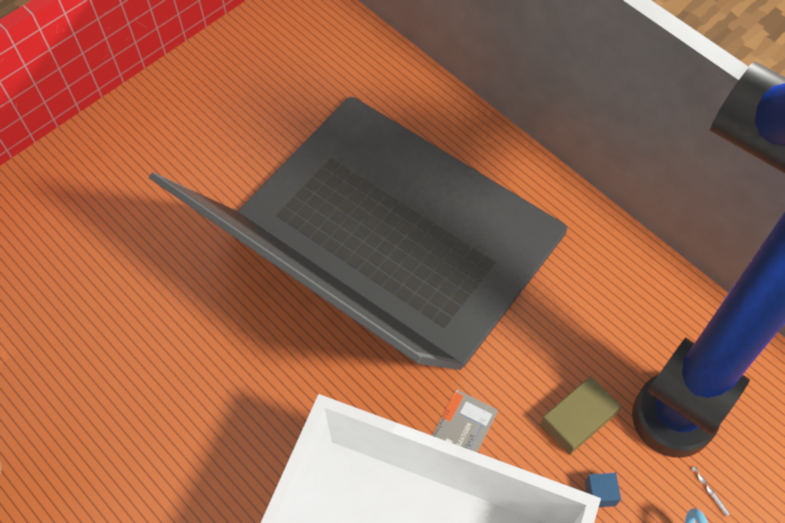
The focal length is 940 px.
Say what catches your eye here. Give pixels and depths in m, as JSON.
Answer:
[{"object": "card", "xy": [465, 422], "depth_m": 1.084}]

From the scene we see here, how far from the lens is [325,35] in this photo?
1.36 metres

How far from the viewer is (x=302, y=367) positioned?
1.12 m

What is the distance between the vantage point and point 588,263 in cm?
118.2

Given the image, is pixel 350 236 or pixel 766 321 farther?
pixel 350 236

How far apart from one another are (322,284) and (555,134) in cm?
43.0

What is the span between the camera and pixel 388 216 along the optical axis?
120.2 cm

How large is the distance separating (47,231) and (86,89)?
0.21m

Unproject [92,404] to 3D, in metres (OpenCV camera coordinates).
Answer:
(-0.349, 0.167, 1.098)

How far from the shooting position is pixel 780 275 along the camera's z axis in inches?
30.66

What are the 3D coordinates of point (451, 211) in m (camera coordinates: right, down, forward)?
(0.076, -0.064, 1.206)

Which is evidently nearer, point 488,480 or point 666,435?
point 488,480

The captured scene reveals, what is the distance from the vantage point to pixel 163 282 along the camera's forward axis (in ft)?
3.85

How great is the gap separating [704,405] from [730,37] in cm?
181.0

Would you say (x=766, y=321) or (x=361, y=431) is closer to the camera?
(x=766, y=321)

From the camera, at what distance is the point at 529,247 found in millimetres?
1180

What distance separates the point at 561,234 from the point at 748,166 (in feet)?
0.87

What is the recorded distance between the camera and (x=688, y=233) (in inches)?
45.06
